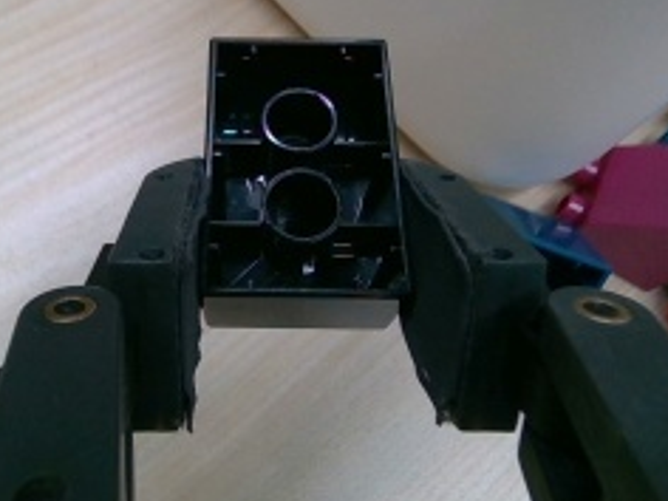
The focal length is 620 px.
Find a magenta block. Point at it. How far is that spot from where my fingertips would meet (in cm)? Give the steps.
Where the fingertips would meet: pixel (300, 222), depth ≈ 11.4 cm
Magenta block: pixel (652, 202), depth ≈ 16.6 cm
Ahead = object depth − fingertip depth = 16.6 − 11.4 = 5.2 cm
Right of the fingertips ≈ 10.0 cm
Down from the fingertips ≈ -0.2 cm
Distance = √(ahead² + right² + down²) = √(5.2² + 10.0² + (-0.2)²) = 11.3 cm
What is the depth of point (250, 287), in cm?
9.8
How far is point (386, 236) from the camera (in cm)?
9.6
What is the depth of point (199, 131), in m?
0.194
